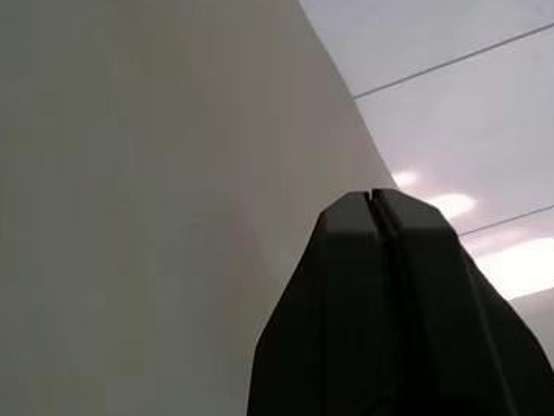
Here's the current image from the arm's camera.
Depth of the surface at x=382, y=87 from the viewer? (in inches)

Roughly 29.6 inches

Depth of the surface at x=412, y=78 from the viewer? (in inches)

Roughly 29.2 inches

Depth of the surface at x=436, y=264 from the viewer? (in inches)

Roughly 2.7 inches

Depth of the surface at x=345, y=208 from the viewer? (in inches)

Roughly 3.5 inches

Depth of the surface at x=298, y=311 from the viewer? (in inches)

Roughly 2.8 inches

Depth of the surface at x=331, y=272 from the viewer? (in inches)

Roughly 2.8 inches

